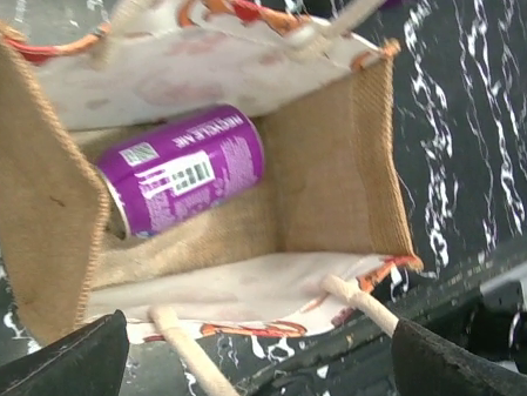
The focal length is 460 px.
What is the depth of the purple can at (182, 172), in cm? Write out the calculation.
Physical size ≈ 6.1 cm
Edges: (162, 125), (199, 212)
Size in pixels = √((199 − 162)² + (212 − 125)²) = 95 px
Depth = focal length × physical size / size in pixels = 460 × 6.1 / 95 = 29.5 cm
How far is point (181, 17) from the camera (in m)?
0.216
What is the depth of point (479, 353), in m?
0.517
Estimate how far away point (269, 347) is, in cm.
40.4
